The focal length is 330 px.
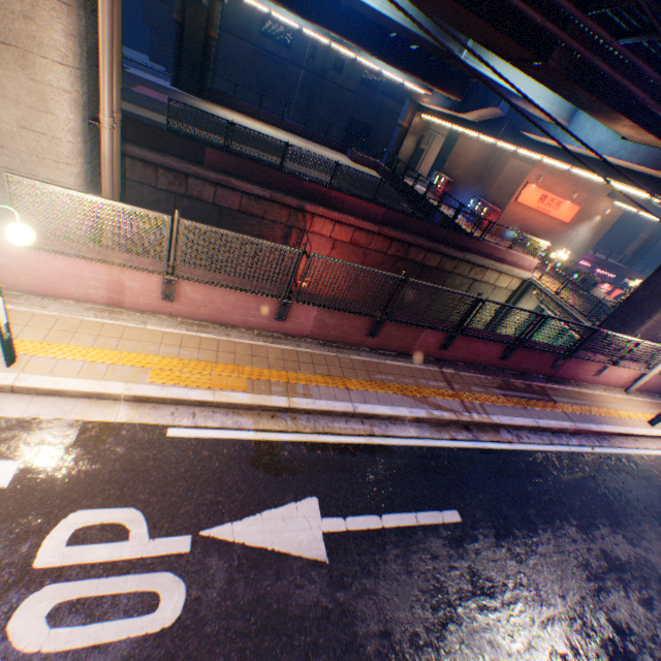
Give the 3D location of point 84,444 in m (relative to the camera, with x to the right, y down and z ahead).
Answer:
(-3.47, 1.61, 4.65)

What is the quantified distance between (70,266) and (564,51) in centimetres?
1468

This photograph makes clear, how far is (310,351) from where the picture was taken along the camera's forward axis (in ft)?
25.4

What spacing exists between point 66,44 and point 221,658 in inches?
345

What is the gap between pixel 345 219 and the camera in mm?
17219

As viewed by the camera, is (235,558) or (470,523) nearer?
(235,558)

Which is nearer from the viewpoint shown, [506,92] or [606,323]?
[606,323]

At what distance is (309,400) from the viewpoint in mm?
6555

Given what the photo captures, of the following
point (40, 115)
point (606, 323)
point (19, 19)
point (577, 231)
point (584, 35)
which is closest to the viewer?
point (19, 19)

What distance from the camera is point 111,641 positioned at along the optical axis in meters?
3.33

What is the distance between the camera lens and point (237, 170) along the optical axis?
1513 centimetres

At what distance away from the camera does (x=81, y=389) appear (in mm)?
5031

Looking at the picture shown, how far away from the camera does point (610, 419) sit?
10.6m

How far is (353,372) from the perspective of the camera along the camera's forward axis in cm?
774

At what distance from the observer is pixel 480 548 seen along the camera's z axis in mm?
5629

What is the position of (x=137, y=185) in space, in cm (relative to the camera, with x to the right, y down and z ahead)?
(-849, -640, 1457)

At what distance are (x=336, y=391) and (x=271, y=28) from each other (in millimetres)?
46464

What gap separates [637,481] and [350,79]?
156 ft

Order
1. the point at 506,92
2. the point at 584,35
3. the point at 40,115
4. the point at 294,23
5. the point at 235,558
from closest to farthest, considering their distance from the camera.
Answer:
the point at 235,558 < the point at 40,115 < the point at 584,35 < the point at 506,92 < the point at 294,23

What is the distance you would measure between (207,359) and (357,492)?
3678 mm

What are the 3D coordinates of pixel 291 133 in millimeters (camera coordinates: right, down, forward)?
(-3951, -20073, 33719)

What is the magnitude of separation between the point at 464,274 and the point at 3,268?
21284 mm

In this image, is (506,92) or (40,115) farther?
(506,92)
